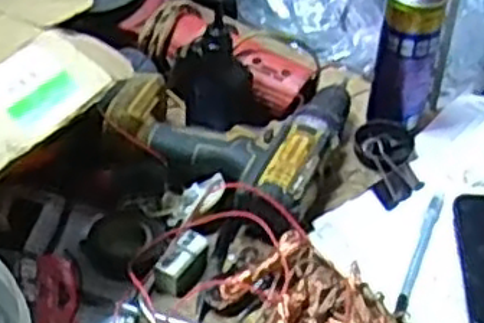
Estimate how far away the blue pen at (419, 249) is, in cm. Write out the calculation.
Edges: (439, 192), (396, 317)
True size parallel to the image plane ≈ 10.7 cm
Size in the image = √((439 − 396)² + (317 − 192)²) = 132 px
Focal length ≈ 870 px
Distance from the camera = focal length × true size / size in the image = 870 × 10.7 / 132 = 70.5 cm
